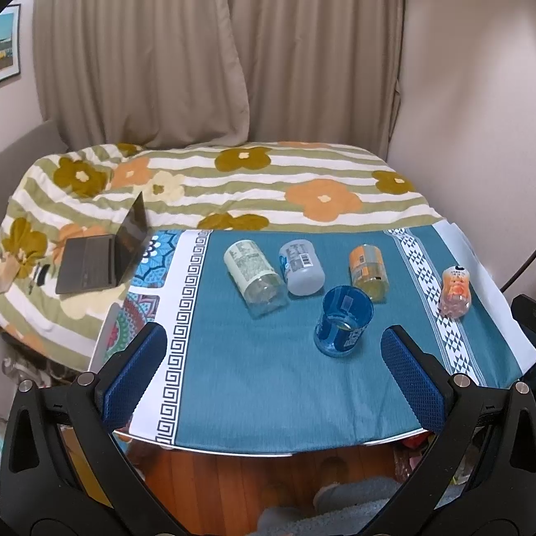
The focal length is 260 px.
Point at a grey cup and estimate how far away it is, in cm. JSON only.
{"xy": [301, 268], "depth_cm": 37.2}
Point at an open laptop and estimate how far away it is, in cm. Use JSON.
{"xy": [108, 256], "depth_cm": 72.3}
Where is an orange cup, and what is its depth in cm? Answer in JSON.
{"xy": [368, 272], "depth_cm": 37.0}
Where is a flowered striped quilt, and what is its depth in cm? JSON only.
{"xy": [236, 177], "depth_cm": 102.6}
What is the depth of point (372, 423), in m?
0.26
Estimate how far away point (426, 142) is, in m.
1.05
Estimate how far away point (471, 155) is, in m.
0.77
